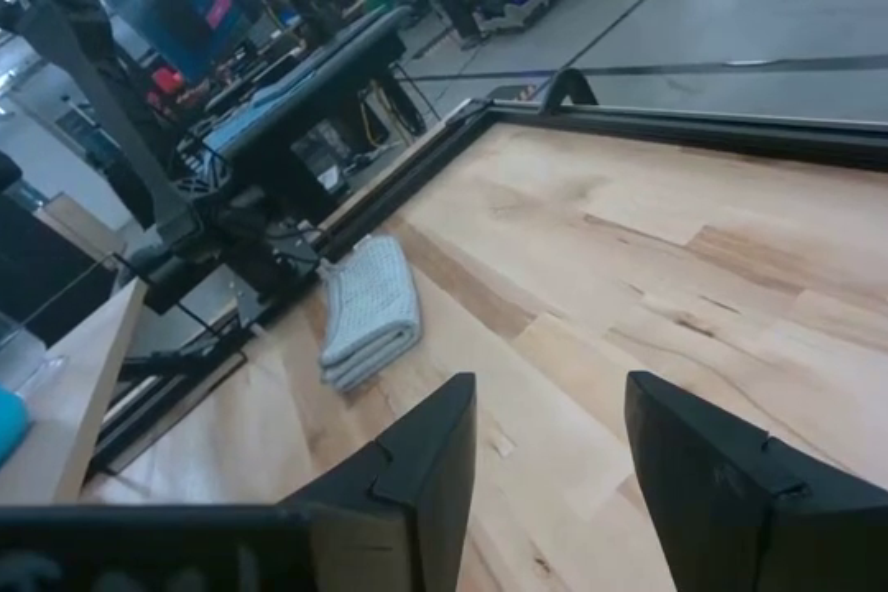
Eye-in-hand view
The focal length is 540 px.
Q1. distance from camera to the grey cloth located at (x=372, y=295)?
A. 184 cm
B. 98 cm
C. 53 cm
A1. C

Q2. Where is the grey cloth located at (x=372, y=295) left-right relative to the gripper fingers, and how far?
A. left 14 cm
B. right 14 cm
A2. A

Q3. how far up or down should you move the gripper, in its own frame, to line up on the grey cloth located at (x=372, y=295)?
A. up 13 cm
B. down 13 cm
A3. B

